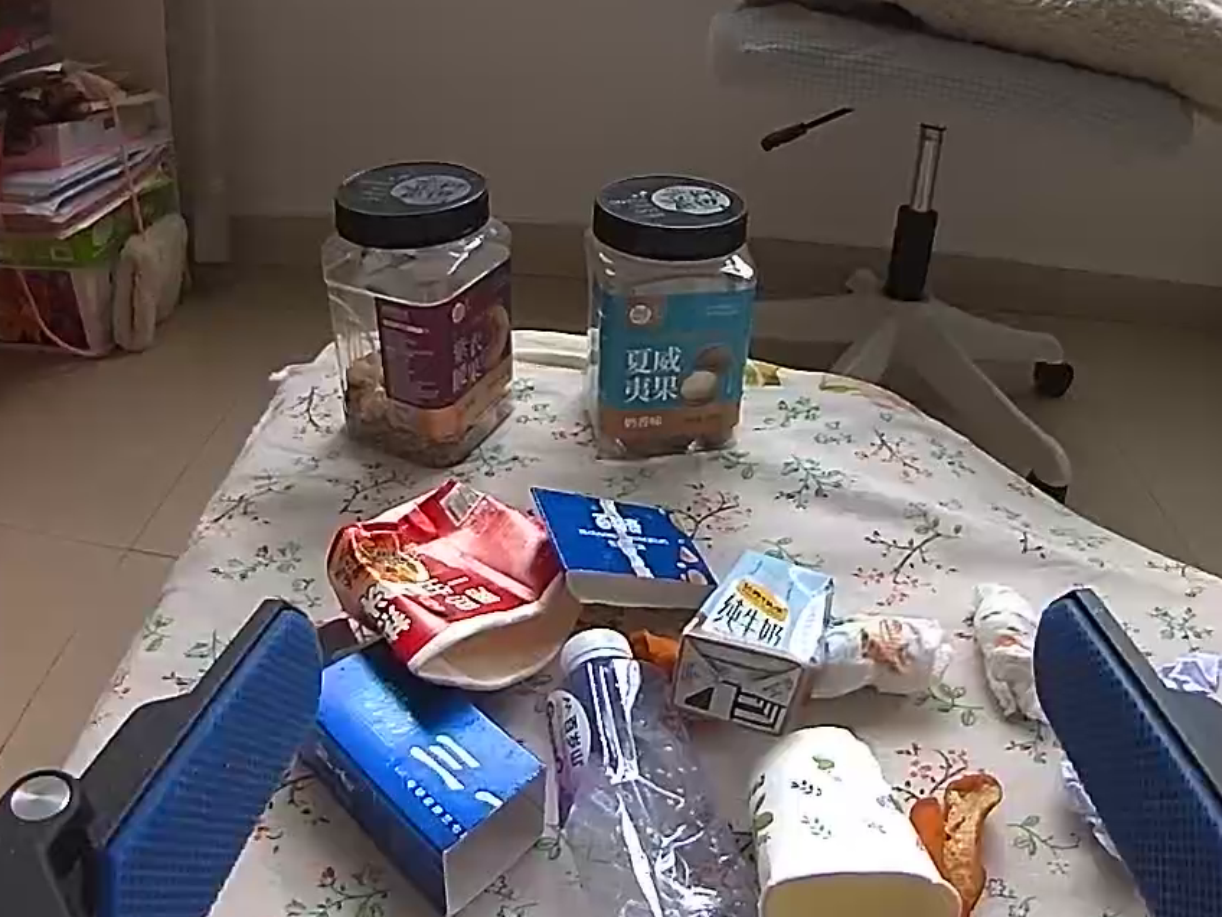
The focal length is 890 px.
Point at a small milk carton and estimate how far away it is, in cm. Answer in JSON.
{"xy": [751, 659], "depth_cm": 33.3}
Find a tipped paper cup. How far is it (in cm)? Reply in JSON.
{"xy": [842, 836], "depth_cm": 26.4}
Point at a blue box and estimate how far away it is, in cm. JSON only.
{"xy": [424, 764], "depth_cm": 30.0}
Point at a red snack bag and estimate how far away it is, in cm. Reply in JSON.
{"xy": [446, 577], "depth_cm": 39.3}
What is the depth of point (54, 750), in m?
0.559
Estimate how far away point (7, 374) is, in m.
1.058
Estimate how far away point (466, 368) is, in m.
0.526
